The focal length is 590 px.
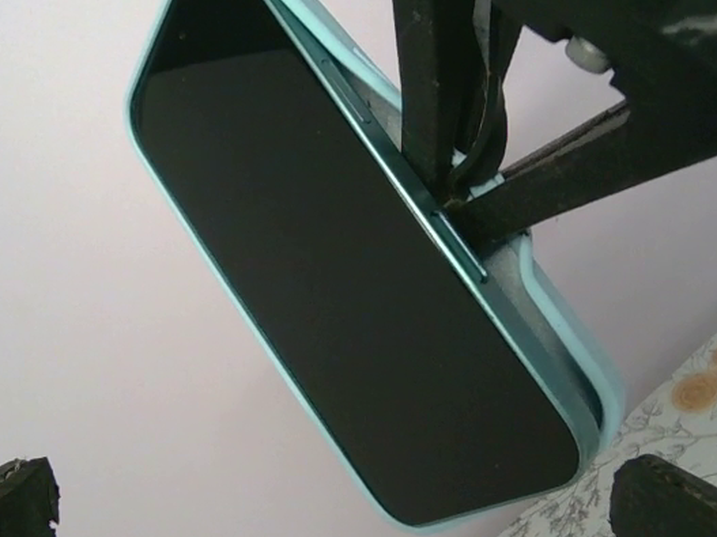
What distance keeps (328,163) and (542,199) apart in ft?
0.161

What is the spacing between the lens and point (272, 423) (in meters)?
0.471

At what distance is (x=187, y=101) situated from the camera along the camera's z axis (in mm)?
156

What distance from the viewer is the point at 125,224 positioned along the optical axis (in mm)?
415

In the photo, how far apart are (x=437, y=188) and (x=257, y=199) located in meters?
0.051

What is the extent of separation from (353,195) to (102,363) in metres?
0.372

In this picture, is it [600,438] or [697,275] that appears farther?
[697,275]

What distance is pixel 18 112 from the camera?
38.6cm

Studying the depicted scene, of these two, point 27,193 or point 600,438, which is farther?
point 27,193

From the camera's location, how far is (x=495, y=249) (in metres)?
0.122

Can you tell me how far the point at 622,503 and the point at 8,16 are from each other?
43.8cm

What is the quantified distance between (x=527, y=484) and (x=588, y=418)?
2.2 cm

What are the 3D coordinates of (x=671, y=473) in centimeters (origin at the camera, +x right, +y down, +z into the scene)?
(4.3, 2.8, 8.3)

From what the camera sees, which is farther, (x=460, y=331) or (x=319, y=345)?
(x=319, y=345)

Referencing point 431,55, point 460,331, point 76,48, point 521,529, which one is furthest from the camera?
point 521,529

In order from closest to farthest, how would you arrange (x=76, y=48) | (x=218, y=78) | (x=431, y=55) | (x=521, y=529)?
(x=431, y=55)
(x=218, y=78)
(x=76, y=48)
(x=521, y=529)

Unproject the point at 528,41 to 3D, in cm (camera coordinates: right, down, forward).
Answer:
(12.0, -16.1, 42.8)

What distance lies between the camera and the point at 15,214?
40.0 centimetres

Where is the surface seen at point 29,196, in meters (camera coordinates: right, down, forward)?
(-0.232, -0.051, 0.399)

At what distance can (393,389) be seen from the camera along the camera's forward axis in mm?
142

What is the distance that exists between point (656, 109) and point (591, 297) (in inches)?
17.42

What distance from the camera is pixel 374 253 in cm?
13.2

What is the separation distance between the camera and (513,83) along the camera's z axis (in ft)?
1.427
